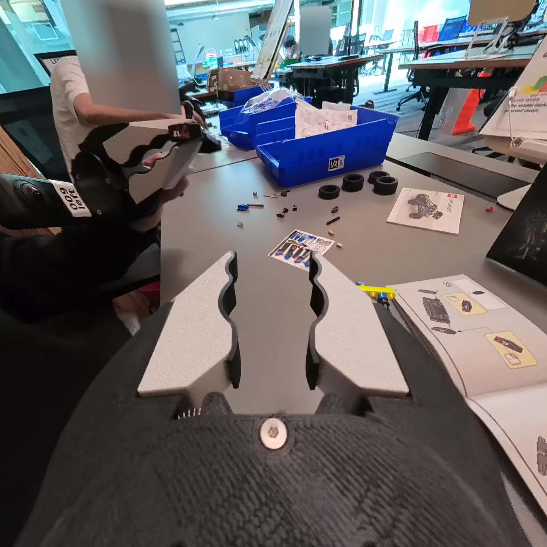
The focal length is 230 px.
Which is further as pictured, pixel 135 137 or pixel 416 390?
pixel 135 137

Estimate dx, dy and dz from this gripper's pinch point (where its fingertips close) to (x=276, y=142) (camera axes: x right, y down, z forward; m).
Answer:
(0.008, -0.357, 0.499)

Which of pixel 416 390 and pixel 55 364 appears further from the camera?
pixel 55 364

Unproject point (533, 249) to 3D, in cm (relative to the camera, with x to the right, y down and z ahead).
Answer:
(29.8, -2.8, 26.3)

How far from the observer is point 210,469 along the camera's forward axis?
0.044 m

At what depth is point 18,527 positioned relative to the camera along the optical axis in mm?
136

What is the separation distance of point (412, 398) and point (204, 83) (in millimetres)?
4077

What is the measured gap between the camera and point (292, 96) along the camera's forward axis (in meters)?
0.785

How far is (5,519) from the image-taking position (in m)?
0.134

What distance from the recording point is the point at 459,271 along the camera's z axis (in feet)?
0.995

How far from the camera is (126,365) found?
0.067m

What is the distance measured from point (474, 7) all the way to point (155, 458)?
2.361m

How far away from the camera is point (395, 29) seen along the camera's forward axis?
4426mm

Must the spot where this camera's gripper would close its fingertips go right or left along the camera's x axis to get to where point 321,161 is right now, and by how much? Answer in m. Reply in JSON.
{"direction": "right", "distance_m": 0.110}

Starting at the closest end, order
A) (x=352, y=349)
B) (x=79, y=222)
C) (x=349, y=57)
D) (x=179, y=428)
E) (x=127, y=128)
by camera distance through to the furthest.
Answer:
(x=179, y=428)
(x=352, y=349)
(x=127, y=128)
(x=79, y=222)
(x=349, y=57)

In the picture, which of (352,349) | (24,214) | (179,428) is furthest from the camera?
(24,214)

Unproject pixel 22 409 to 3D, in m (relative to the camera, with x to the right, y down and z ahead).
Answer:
(-0.199, 0.108, 0.182)

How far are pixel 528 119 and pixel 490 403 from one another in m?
0.394

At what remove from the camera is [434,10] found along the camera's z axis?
4.215 meters

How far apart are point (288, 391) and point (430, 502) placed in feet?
0.641

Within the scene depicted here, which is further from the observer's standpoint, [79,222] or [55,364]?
[79,222]

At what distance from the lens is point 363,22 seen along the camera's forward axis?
4600mm

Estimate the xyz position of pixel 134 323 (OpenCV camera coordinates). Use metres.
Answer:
(-0.241, 0.087, 0.398)

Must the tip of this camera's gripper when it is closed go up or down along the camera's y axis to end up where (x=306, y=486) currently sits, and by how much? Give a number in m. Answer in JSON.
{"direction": "down", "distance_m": 0.054}

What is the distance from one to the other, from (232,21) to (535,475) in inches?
260.87

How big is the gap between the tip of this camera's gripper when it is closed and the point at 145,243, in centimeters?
27.4

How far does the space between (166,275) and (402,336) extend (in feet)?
1.186
